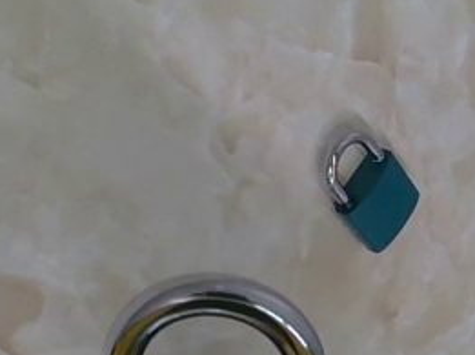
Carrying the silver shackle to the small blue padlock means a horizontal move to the right in the frame.
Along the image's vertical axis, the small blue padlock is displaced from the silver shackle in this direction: up.
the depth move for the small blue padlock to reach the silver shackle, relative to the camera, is closer
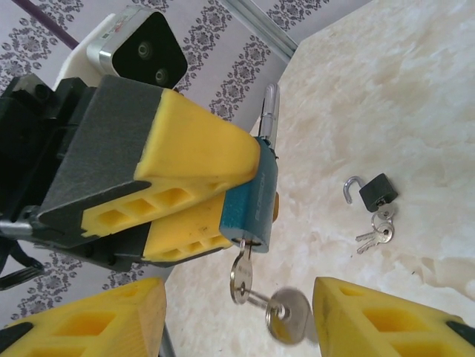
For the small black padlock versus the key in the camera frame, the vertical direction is up.
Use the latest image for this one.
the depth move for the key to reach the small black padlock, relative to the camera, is farther
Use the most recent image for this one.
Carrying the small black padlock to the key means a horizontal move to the left in the frame.
